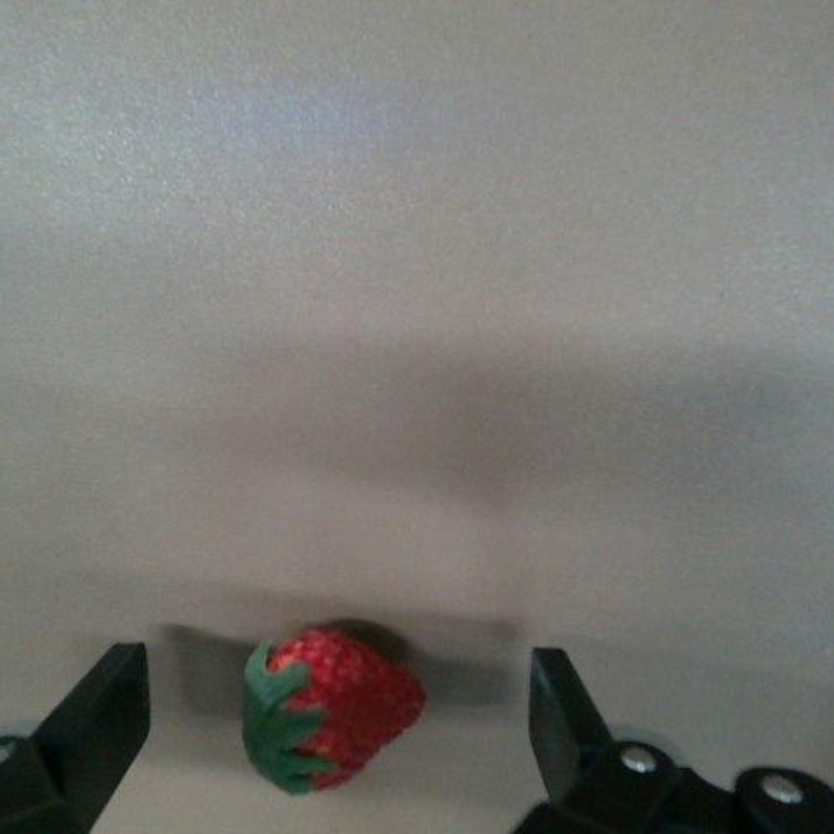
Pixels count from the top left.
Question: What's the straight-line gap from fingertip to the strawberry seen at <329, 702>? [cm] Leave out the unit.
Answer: 3.2

